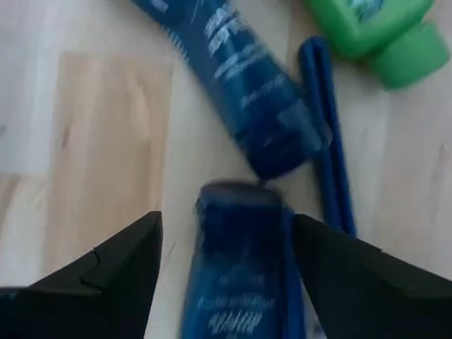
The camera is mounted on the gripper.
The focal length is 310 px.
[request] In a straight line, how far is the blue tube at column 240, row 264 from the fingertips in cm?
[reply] 1.5 cm, roughly.
